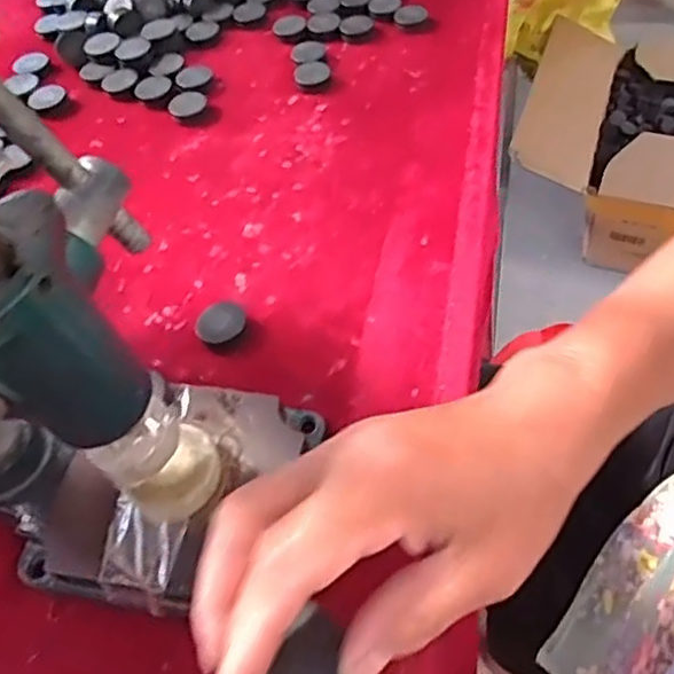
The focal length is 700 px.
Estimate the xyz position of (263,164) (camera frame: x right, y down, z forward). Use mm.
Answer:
(-61, -145, 585)

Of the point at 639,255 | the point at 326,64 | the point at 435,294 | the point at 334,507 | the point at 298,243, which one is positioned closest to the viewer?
the point at 334,507

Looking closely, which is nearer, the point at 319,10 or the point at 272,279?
the point at 272,279

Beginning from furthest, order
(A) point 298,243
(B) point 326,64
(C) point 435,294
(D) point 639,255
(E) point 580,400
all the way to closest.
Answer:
(D) point 639,255 > (B) point 326,64 > (A) point 298,243 > (C) point 435,294 > (E) point 580,400

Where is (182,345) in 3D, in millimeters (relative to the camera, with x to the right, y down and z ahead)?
(-103, 4, 497)

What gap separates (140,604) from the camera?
1.310 feet

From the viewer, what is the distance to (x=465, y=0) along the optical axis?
0.67 metres

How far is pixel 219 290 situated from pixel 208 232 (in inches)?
2.32

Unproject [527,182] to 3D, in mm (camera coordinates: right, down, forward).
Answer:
(348, -281, 1233)

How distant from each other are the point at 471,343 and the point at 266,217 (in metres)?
0.20

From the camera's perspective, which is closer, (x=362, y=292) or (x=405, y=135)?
(x=362, y=292)

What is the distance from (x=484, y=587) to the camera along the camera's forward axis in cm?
23.4

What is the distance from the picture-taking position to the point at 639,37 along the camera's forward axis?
5.370ft

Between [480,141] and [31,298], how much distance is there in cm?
39.7

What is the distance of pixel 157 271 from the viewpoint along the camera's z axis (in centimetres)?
53.8

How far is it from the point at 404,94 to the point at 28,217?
0.42 m

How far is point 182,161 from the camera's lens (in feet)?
1.97

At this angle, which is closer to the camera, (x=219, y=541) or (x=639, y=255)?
(x=219, y=541)

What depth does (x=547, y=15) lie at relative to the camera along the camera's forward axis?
1318 millimetres

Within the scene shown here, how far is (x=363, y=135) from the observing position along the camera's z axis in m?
0.58

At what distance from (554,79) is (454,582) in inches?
56.44

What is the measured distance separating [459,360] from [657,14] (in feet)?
5.03

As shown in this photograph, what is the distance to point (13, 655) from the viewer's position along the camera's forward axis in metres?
0.41
